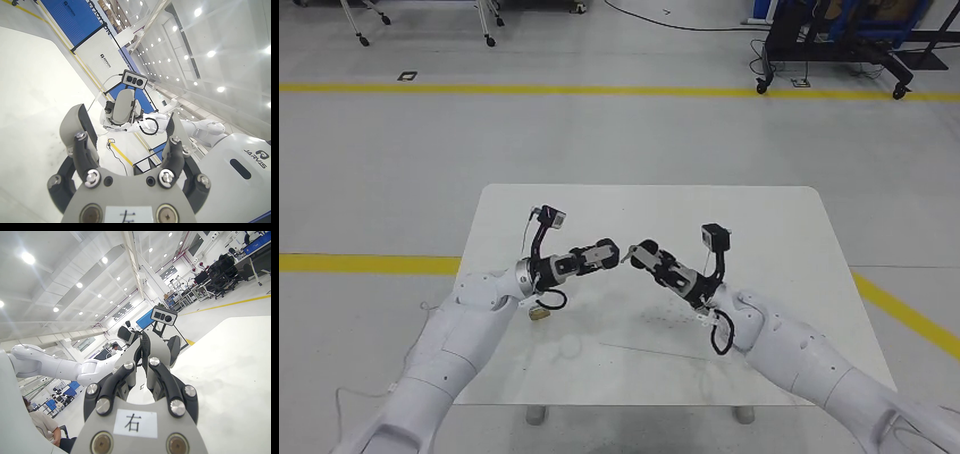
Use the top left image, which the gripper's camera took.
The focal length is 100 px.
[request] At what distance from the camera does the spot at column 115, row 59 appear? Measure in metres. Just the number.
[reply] 2.84
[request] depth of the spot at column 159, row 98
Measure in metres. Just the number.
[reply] 6.72
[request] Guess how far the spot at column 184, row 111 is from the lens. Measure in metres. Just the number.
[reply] 5.89
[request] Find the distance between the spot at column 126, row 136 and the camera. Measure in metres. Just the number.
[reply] 2.88
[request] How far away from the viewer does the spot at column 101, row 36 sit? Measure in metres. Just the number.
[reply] 2.55
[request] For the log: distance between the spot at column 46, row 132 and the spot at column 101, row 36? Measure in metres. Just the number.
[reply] 3.10
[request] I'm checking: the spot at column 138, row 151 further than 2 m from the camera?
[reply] Yes.
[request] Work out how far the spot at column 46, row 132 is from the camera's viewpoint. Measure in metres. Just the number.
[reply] 0.27
